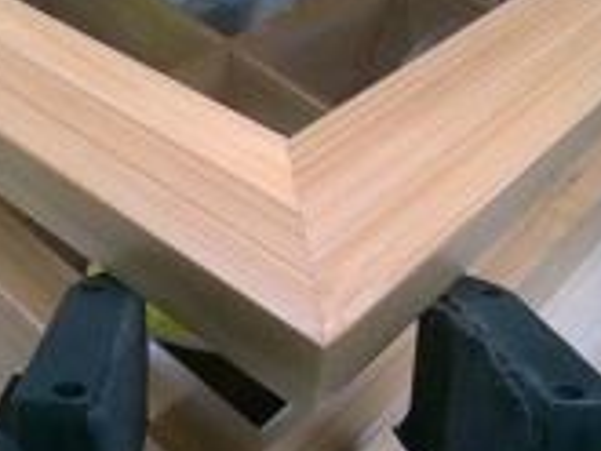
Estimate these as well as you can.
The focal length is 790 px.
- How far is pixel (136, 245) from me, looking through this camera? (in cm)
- ~8.6 cm
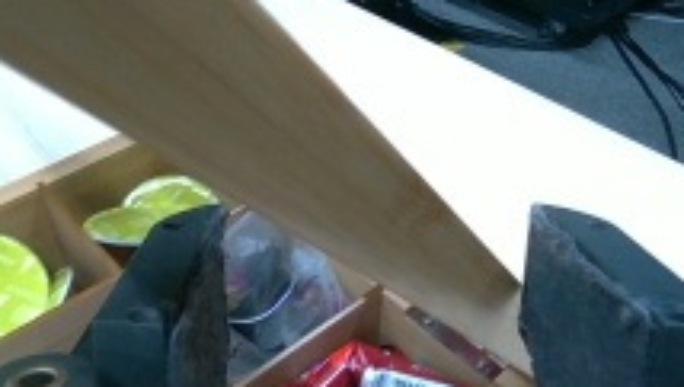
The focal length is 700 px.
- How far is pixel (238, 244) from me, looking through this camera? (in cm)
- ~27.0 cm
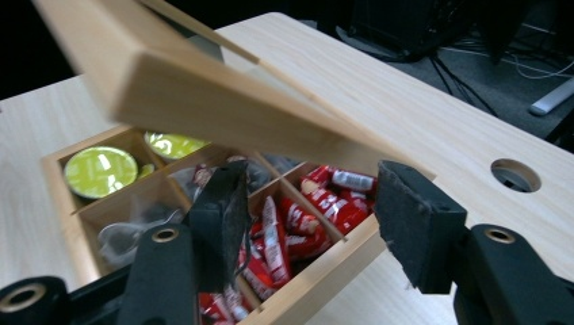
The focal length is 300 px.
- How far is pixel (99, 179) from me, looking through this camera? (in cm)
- ~24.8 cm
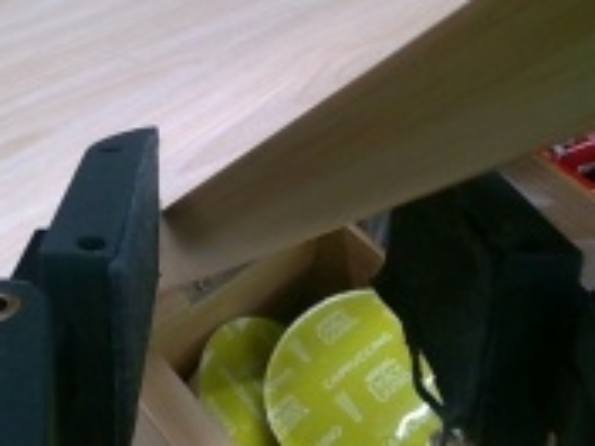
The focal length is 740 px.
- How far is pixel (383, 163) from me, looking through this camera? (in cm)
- ~7.1 cm
